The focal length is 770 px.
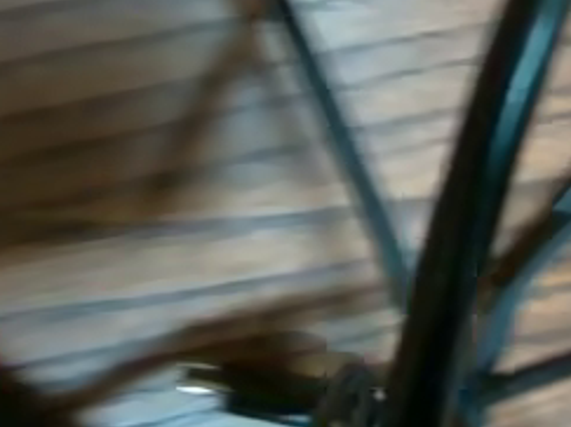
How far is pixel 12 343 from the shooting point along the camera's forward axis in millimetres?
128

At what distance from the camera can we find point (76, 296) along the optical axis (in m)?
0.13

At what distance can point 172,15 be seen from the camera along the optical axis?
0.398ft

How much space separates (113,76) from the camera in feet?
0.40

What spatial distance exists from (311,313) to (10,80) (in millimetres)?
61

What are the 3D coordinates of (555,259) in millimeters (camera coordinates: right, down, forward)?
(53, 9, 144)

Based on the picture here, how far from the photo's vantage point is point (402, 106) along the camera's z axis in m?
0.13

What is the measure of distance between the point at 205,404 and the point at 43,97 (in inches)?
2.26

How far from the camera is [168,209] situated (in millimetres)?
128

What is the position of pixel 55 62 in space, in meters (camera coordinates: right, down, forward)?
(-0.034, -0.023, 0.120)

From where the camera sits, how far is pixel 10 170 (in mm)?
122

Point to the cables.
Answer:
(520, 66)

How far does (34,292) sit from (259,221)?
0.04 meters

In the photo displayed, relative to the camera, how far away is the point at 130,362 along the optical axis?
0.13 m

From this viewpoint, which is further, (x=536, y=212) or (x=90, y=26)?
(x=536, y=212)
